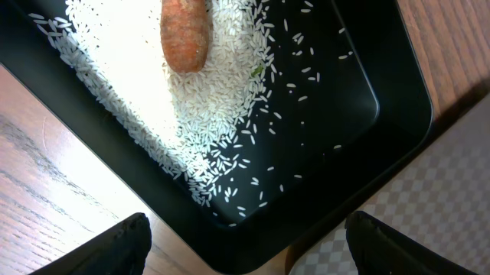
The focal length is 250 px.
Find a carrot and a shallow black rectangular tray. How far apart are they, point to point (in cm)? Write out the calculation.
Carrot: at (184, 27), depth ≈ 13.0 cm
Shallow black rectangular tray: at (377, 111), depth ≈ 20.7 cm
Offset in the image plane ≈ 14.6 cm
Depth offset = 20.7 - 13.0 = 7.7 cm
Straight-line distance = √(offset in the image plane² + depth offset²) = √(14.6² + 7.7²) = 16.5 cm
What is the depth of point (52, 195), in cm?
16.8
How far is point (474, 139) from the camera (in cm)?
24.4
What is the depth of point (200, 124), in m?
0.17
